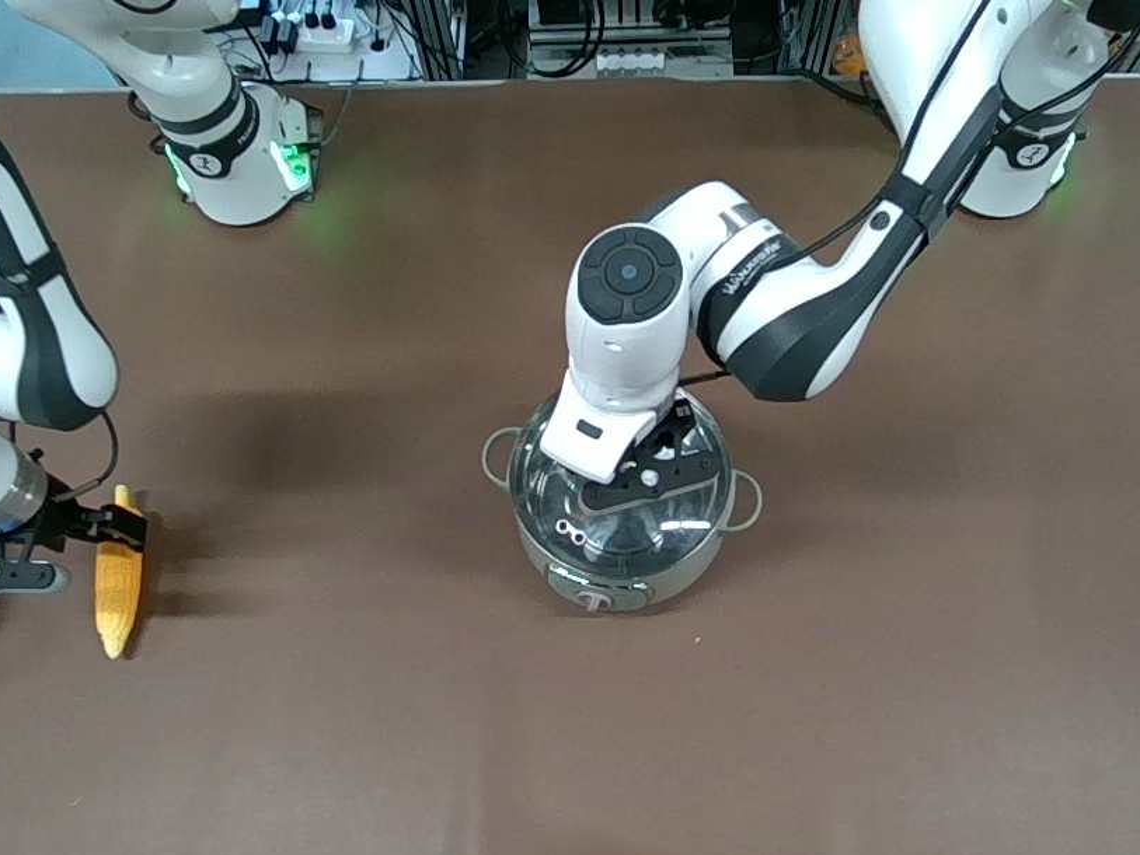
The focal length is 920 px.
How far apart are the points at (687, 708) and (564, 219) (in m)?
0.675
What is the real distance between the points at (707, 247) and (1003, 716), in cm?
68.8
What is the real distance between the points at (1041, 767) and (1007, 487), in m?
0.330
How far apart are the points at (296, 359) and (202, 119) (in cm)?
30.0
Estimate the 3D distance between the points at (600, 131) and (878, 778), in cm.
93.6
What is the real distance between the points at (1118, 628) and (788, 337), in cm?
68.2
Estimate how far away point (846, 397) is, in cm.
117.2
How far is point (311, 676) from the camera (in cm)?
106.1
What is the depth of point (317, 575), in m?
1.106
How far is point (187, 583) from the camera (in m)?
1.106
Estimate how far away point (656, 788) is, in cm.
101.1
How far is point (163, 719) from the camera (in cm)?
105.0
